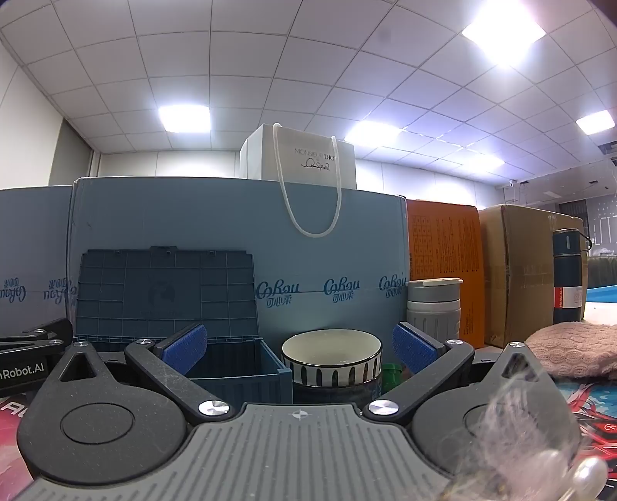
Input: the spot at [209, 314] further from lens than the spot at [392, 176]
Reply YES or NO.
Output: NO
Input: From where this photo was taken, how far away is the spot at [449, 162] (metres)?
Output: Its depth is about 4.14 m.
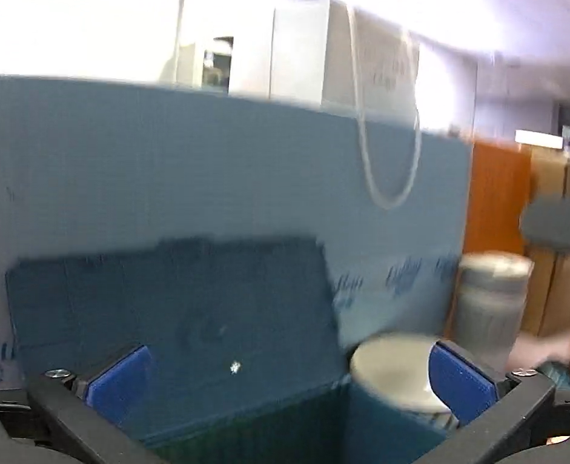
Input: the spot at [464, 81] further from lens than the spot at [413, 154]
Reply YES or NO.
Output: YES
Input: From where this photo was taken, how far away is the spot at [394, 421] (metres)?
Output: Its depth is about 0.27 m.
